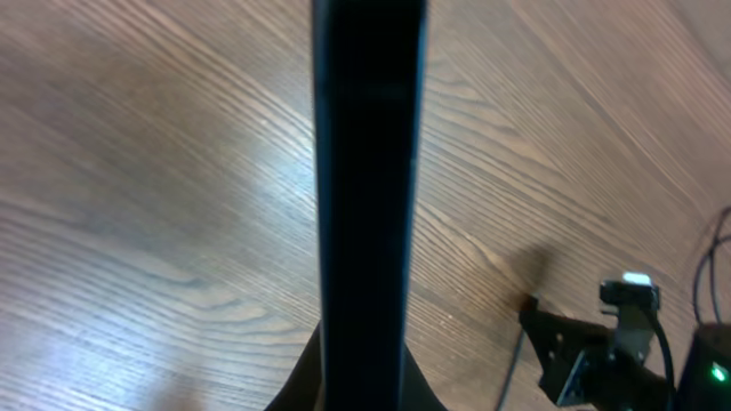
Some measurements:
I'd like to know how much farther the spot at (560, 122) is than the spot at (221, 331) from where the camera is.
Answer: 91 millimeters
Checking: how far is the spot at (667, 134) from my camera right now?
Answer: 466 millimeters
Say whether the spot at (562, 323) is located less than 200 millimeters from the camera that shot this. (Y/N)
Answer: N
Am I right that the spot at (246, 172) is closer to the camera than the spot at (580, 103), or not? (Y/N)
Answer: Y
